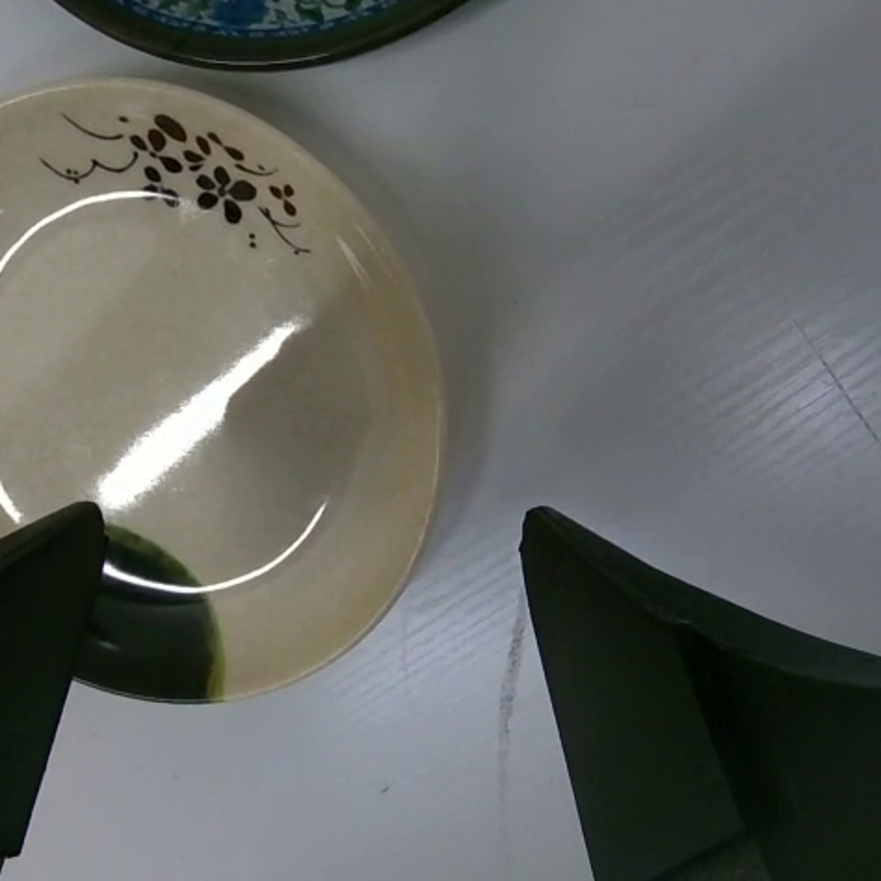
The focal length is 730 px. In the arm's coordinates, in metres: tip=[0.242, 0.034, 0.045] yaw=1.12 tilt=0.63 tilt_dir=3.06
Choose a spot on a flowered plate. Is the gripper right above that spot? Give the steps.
Flowered plate: at (125, 303)
Spot straight below the gripper: (349, 470)
Gap right in the image ≈ -0.057 m
Gap up in the image ≈ 0.039 m
Image right, in the arm's axes = (cos(yaw), sin(yaw)) = (cos(1.12), sin(1.12)) = (0.436, 0.900)
Image up, in the arm's axes = (-sin(yaw), cos(yaw)) = (-0.900, 0.436)
Move = gap right × image right + gap up × image up = -0.057 × (0.436, 0.900) + 0.039 × (-0.900, 0.436) = (-0.060, -0.034) m
New position = tip + move = (0.242, 0.034) + (-0.060, -0.034) = (0.182, 0.000) m
Distance to move = √((-0.060)² + (-0.034)²) = 0.069 m
Lined up (within 0.02 m)? 0.069 ≥ 0.02, so no
